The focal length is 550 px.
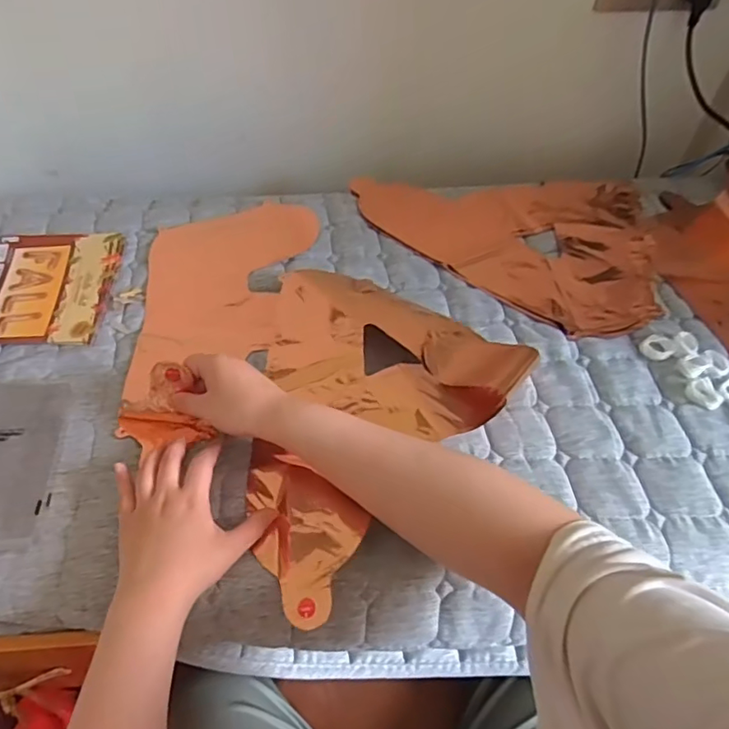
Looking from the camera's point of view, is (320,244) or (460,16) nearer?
(320,244)

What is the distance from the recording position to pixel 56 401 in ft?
1.818

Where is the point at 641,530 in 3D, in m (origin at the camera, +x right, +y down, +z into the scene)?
(0.241, 0.150, 0.508)

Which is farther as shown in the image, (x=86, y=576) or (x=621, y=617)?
(x=86, y=576)

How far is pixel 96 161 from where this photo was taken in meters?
0.916

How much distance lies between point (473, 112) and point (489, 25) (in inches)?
4.72

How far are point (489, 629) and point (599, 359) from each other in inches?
12.64

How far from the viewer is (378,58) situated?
1.036 meters

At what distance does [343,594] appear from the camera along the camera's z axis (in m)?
0.455

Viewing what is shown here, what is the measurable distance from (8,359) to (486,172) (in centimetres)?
85.3

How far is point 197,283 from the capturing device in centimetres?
69.3

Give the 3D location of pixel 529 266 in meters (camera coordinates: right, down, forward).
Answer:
(0.202, -0.118, 0.753)

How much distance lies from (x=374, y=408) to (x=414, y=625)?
0.200m

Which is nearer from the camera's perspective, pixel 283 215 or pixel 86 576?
pixel 86 576

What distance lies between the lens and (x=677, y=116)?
90.0 centimetres

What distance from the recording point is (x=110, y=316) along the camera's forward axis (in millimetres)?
639

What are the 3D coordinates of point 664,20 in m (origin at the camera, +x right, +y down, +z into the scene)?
(0.400, -0.461, 0.882)

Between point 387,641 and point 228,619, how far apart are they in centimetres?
14.5

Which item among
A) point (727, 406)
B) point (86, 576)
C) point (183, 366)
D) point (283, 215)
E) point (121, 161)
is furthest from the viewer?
point (121, 161)

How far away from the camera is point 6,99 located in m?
0.839

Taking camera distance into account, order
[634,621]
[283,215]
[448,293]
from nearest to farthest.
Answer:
1. [634,621]
2. [448,293]
3. [283,215]

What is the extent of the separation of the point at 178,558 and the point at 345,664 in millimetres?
258

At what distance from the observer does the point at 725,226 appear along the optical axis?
827mm
